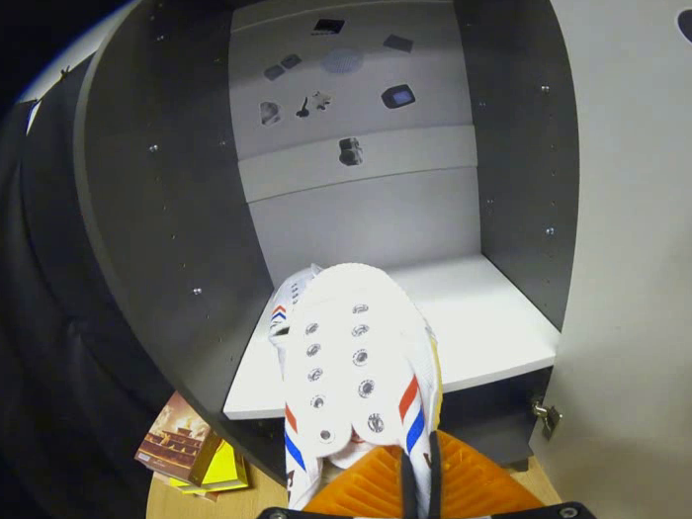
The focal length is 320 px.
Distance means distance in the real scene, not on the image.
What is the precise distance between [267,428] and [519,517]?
0.334 metres

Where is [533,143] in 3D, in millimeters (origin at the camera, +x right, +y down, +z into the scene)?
(165, -132, 250)

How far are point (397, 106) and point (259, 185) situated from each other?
228 millimetres

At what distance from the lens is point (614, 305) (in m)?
0.155

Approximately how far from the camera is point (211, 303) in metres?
0.302

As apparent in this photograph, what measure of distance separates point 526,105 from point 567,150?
84 mm

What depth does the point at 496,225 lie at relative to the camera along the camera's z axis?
38.9 cm

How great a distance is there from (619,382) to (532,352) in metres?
0.100

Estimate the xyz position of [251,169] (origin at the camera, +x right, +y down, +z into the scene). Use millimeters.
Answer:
(-141, -149, 440)

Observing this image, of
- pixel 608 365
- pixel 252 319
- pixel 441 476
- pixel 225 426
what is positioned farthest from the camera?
pixel 252 319

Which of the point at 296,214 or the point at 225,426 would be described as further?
the point at 296,214

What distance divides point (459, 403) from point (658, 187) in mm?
408

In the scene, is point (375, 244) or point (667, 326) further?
point (375, 244)

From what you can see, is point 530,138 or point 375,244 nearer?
point 530,138

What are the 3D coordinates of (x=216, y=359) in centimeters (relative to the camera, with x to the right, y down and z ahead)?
(-12.8, 10.1, 27.7)

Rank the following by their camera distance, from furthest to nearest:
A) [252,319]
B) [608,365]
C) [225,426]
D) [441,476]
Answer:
1. [252,319]
2. [225,426]
3. [608,365]
4. [441,476]

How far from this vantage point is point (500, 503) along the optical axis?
6.1cm

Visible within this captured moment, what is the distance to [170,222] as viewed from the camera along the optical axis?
0.257m

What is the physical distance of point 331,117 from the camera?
0.412 meters

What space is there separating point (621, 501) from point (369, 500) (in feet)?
0.826

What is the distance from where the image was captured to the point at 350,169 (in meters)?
0.438

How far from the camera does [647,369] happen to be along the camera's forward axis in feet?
0.398

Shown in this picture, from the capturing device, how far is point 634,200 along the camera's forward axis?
0.412 feet
